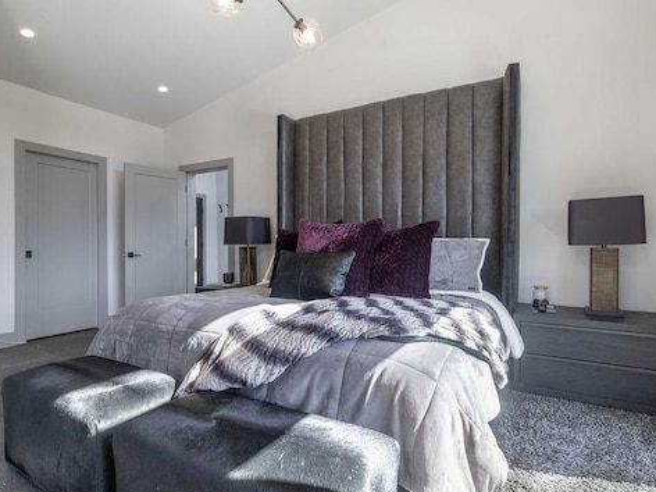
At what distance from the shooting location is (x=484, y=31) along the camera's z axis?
10.8 ft

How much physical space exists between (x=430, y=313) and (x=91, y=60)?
12.6ft

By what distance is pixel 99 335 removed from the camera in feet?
6.90

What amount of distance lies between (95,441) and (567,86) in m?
3.61

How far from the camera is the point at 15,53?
3386 millimetres

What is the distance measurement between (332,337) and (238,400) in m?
0.42

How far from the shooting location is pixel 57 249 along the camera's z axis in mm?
4237

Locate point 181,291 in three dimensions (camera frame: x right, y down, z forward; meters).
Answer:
(-2.00, 0.62, 5.24)

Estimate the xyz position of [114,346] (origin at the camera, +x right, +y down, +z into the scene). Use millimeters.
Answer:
(-1129, 533, 2017)

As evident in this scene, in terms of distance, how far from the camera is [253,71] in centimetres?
424

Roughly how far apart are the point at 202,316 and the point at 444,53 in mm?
2969

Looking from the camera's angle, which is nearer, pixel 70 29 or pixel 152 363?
pixel 152 363

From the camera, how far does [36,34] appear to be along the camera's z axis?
3214 mm

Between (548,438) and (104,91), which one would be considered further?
(104,91)

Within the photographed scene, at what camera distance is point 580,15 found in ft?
9.91

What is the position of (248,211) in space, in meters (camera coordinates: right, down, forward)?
(-0.91, -0.38, 4.44)

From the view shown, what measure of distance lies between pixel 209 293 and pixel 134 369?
2.96 feet

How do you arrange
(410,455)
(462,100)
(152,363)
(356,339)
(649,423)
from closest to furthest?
(410,455) < (356,339) < (152,363) < (649,423) < (462,100)

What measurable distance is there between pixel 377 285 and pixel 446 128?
148 cm

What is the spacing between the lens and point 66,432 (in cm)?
139

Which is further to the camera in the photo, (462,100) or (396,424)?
(462,100)

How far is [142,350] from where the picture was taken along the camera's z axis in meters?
1.91

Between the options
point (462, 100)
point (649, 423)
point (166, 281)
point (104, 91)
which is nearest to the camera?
point (649, 423)
